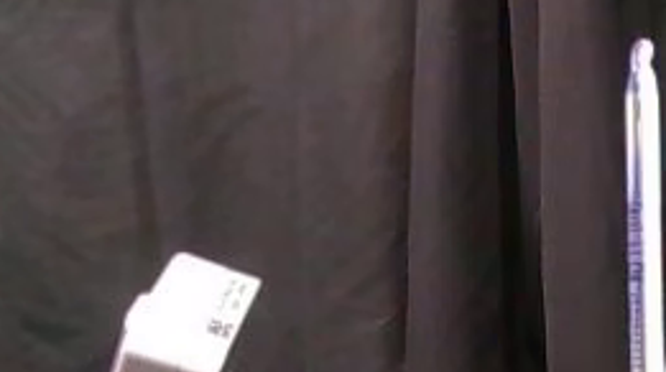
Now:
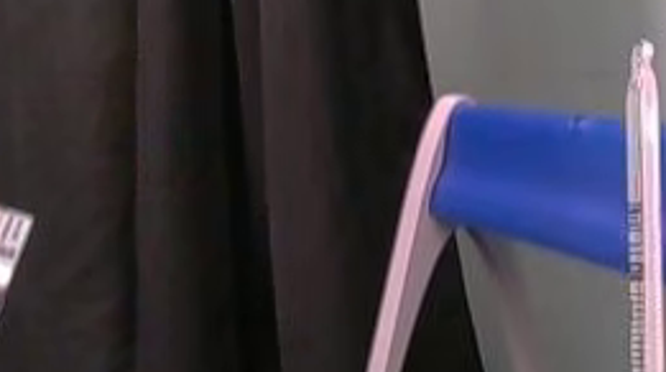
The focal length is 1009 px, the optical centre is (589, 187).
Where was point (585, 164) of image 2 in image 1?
out of view
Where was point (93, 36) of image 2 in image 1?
[375, 47]
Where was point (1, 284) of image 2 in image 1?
out of view
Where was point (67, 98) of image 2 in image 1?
[350, 108]
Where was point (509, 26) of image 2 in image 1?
out of view
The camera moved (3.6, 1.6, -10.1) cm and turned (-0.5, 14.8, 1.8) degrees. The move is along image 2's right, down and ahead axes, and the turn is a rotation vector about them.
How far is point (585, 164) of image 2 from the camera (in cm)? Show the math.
In image 1: out of view, so can't triangulate
Estimated depth ≈ 48.6 cm
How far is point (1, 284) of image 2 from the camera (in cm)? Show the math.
In image 1: out of view, so can't triangulate
Estimated depth ≈ 30.7 cm
